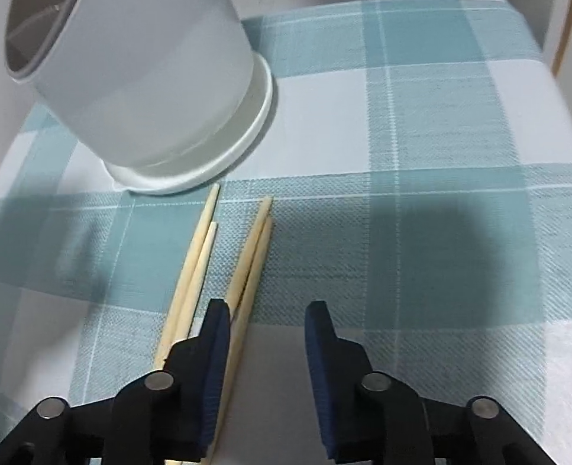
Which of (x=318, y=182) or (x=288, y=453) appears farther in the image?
(x=318, y=182)

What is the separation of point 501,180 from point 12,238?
1.046ft

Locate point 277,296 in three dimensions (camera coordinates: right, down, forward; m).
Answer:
(-0.003, 0.027, 0.153)

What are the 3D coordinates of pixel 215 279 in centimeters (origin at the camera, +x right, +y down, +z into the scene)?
(-3.2, 2.2, 16.4)

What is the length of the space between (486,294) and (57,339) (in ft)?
0.71

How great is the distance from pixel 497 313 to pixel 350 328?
2.37 inches

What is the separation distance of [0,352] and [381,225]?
24.7 cm

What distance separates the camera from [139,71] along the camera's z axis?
12.5 cm

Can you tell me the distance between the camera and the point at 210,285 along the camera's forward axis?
0.535 feet

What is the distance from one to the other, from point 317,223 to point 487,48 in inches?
6.10

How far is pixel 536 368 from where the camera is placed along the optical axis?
110mm

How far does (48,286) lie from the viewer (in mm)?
191

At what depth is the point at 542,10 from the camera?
0.20m

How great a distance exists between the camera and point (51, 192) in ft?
0.74

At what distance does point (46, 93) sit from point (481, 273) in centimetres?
19.5

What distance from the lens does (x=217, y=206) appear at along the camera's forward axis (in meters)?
0.18

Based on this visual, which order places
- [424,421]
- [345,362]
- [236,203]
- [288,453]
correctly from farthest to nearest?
[236,203], [288,453], [345,362], [424,421]

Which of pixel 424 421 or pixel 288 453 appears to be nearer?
pixel 424 421

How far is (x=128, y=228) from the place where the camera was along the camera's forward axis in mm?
192

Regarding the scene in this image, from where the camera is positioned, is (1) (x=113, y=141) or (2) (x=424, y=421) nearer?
(2) (x=424, y=421)

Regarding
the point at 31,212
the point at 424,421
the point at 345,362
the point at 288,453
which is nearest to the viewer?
the point at 424,421

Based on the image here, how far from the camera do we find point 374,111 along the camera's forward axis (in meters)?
0.18

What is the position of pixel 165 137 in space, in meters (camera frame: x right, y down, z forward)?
(-0.056, -0.044, 0.159)
